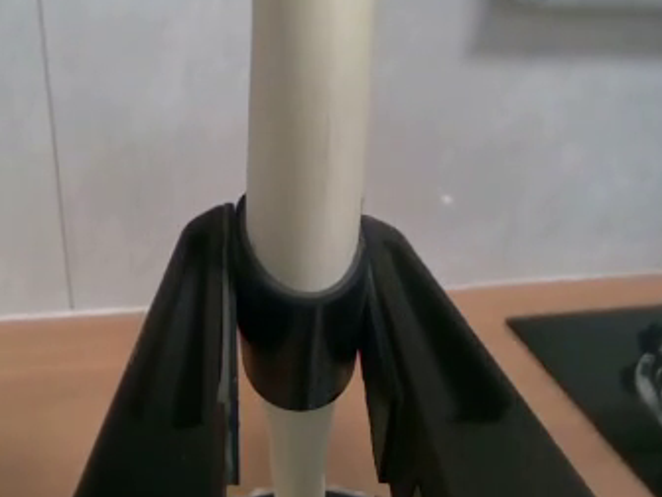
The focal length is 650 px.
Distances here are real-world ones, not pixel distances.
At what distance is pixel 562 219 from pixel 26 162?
65.7 cm

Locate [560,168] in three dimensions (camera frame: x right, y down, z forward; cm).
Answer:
(27.5, -9.7, 82.6)

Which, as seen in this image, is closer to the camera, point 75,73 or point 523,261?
point 75,73

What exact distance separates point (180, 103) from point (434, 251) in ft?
1.22

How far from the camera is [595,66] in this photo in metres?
0.76

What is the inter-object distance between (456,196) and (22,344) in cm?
52.0

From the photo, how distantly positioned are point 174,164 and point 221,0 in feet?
0.56

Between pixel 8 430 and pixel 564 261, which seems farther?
pixel 564 261

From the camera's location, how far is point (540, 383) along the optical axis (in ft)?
2.34

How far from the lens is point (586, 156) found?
82.8 centimetres

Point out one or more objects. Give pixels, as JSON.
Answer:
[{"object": "upright cream-handled utensil", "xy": [312, 97]}]

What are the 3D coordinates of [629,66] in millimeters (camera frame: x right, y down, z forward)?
(332, -205, 775)

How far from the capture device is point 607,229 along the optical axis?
3.003 ft

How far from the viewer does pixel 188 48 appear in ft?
1.98

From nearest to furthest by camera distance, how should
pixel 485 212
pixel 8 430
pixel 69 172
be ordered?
pixel 8 430 → pixel 69 172 → pixel 485 212

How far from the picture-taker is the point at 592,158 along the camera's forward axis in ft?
2.73

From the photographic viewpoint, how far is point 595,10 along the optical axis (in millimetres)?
716

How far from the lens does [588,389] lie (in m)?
0.72
